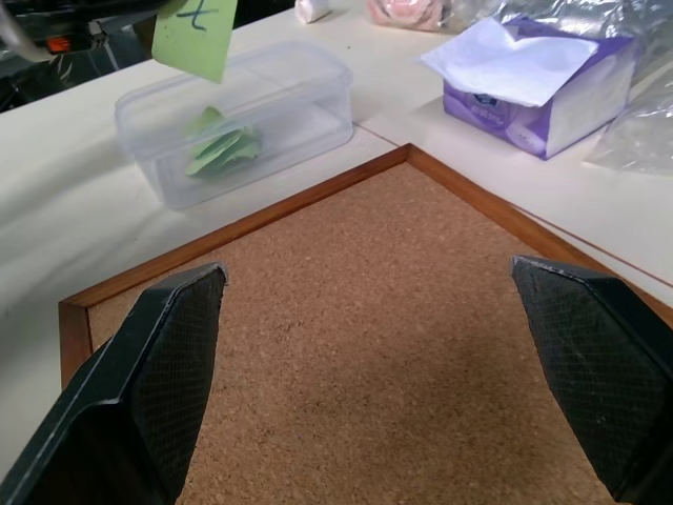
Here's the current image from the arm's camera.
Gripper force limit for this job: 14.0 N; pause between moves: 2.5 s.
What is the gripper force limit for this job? 14.0 N
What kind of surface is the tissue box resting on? A white tabletop
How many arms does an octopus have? An octopus has eight arms.
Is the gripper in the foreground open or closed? Open
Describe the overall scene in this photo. A wood-framed cork board lies on a white tabletop between two dark gripper fingers. Behind it are a clear plastic container with green paper notes inside and a purple and white tissue box. Another green note with a handwritten mark is held up at the top left, and some clear plastic packaging sits at the top right.
distance camera the surface at [140, 242]
Report lengths in cm. Return JSON. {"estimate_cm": 33.0}
